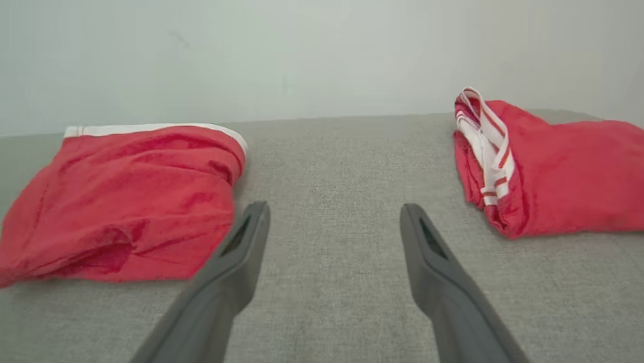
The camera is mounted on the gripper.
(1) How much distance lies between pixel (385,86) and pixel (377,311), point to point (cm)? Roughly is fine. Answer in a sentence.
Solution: The direct distance between pixel (385,86) and pixel (377,311) works out to 48 cm.
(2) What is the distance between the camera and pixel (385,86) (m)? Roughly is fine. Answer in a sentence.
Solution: In camera coordinates, pixel (385,86) has a depth of 0.59 m.
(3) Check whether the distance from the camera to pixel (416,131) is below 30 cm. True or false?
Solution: False.
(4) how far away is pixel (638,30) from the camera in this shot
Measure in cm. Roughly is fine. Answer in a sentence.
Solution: Pixel (638,30) sits 52 cm from the camera.
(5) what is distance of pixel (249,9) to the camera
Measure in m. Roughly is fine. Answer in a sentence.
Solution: From the viewpoint of this photo, pixel (249,9) is 0.55 m away.
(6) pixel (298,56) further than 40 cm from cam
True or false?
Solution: True.
